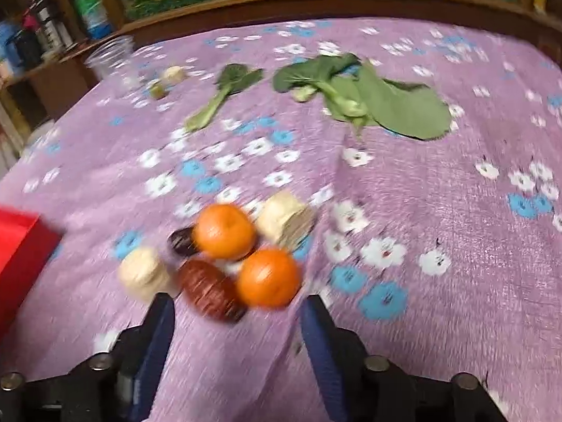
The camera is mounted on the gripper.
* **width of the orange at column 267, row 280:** 3.3 cm
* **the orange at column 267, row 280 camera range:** 15.8 cm
